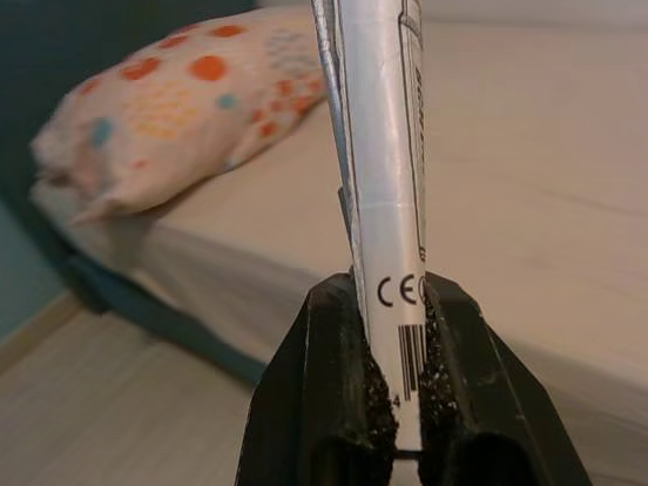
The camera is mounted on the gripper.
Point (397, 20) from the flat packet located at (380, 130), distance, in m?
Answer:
0.019 metres
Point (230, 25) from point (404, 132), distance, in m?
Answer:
0.874 metres
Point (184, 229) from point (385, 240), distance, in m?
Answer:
0.680 metres
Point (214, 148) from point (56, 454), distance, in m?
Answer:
0.695 metres
